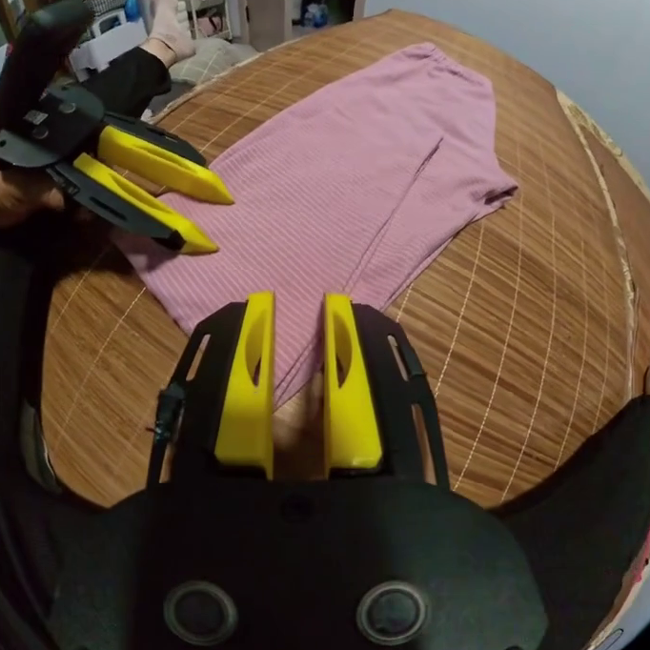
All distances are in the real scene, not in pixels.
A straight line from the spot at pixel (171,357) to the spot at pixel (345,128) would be 12.9 inches long.
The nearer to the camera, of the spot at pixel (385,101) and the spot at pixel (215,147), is the spot at pixel (215,147).
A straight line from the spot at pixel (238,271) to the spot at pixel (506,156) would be 19.2 inches long.
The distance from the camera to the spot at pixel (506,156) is 13.8 inches.
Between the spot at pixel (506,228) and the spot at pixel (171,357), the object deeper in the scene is the spot at pixel (506,228).
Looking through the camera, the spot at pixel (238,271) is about 8.5 inches away.
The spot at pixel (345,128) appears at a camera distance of 11.0 inches.
